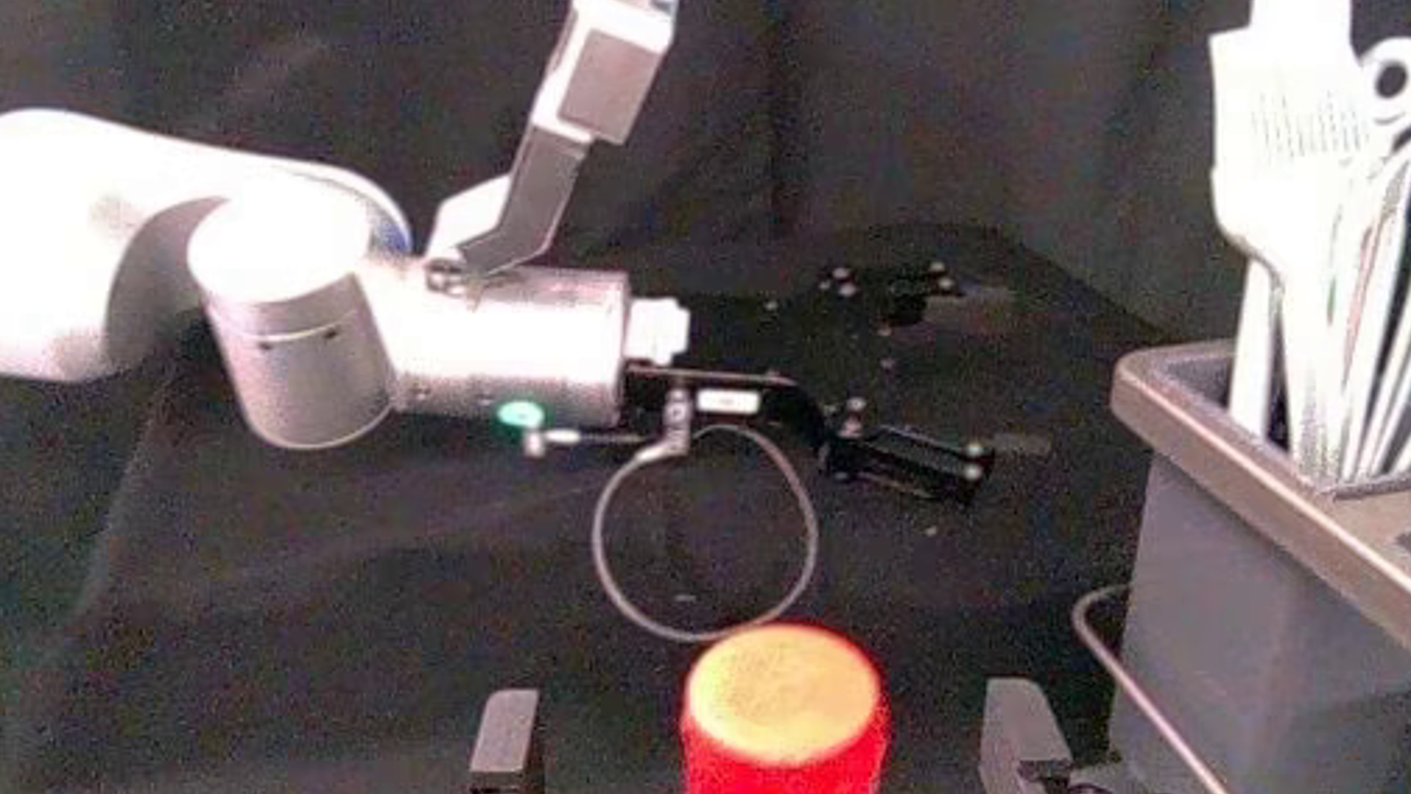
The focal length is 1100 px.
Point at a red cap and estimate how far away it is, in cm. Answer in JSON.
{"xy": [786, 711], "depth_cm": 15.9}
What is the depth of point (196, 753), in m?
0.374
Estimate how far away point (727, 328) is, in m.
0.403
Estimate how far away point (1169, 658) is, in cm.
28.6
